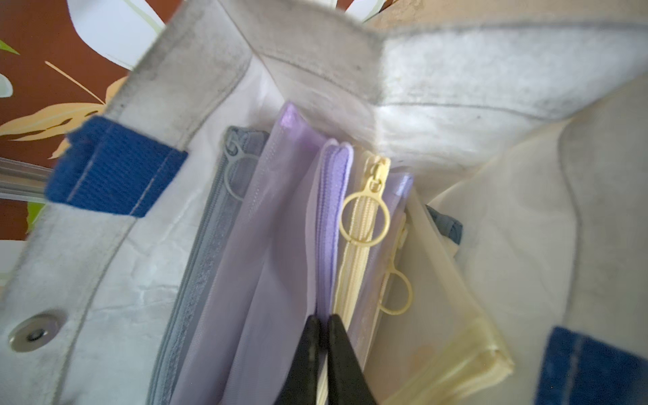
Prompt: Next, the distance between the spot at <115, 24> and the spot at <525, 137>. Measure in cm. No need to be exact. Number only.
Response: 36

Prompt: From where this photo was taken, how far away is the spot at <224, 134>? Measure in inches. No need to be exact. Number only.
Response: 5

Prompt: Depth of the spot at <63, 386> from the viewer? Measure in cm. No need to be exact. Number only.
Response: 11

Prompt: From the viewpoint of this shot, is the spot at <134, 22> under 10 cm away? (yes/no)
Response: No

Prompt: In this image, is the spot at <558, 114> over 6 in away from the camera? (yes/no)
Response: No

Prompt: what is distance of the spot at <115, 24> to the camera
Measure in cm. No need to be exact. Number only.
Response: 24

